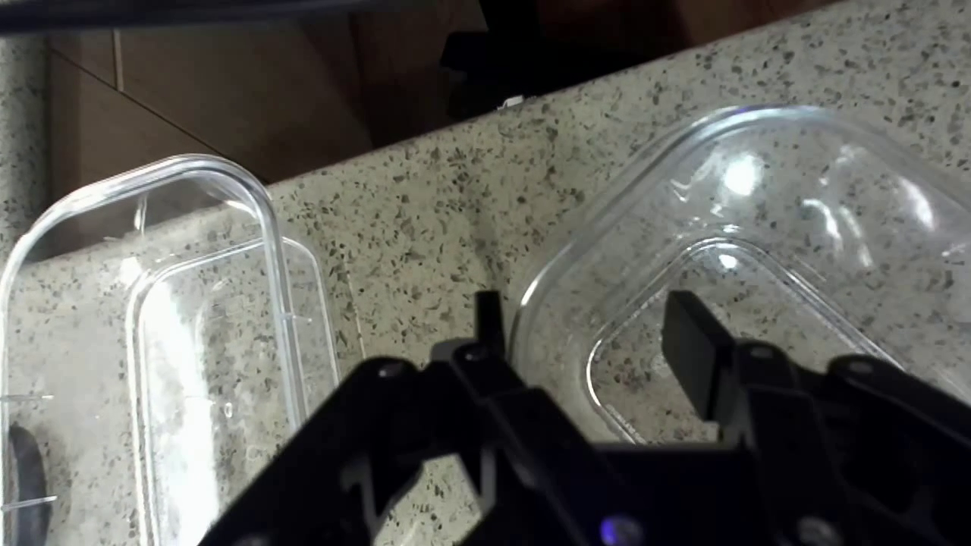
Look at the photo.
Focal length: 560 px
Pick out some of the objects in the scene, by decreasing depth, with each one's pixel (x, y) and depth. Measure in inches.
- clear plastic container: [163, 337], 10.9 in
- dark elongated object: [32, 522], 10.2 in
- clear plastic container: [812, 233], 8.9 in

